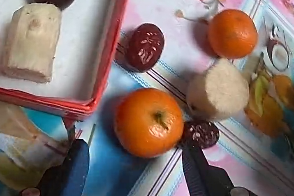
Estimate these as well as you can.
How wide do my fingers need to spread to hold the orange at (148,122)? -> Roughly 1.3 inches.
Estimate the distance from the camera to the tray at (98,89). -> It's about 4.3 inches away.
